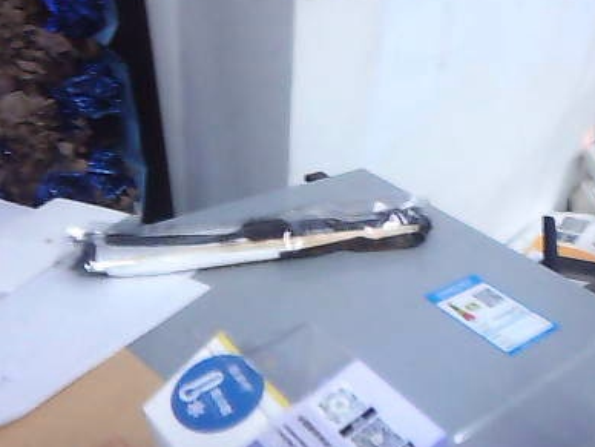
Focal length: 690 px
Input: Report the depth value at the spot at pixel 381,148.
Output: Somewhere near 72.2 cm.
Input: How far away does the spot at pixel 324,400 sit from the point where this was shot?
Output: It's about 22.4 cm away.
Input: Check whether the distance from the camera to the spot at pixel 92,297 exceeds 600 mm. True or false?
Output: False
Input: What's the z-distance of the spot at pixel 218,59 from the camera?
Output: 69.4 cm or so.
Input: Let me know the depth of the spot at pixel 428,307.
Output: Somewhere near 38.9 cm.
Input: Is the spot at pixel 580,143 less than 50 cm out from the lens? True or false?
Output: False
